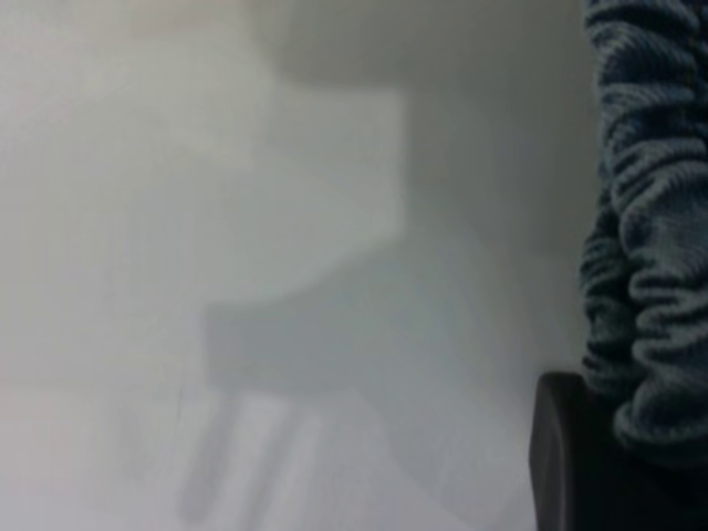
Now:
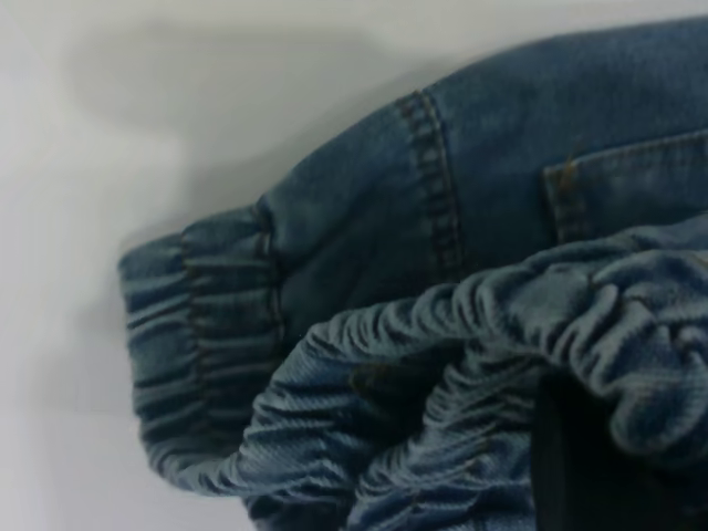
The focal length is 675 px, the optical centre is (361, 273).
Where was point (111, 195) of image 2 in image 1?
out of view
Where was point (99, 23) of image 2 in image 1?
out of view
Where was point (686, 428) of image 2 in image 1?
on the gripper
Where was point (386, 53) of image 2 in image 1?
out of view
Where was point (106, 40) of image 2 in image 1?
out of view
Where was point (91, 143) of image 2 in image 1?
out of view
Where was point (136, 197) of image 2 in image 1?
out of view
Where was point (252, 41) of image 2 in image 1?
out of view
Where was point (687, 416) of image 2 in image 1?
on the gripper
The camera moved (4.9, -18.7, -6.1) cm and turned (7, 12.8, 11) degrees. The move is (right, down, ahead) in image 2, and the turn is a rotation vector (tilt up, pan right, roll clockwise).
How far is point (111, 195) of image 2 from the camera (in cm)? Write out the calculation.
In image 1: out of view, so can't triangulate
Depth by eye ≈ 19.4 cm
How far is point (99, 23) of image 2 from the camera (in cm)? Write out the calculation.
In image 1: out of view, so can't triangulate
Depth by eye ≈ 18.8 cm
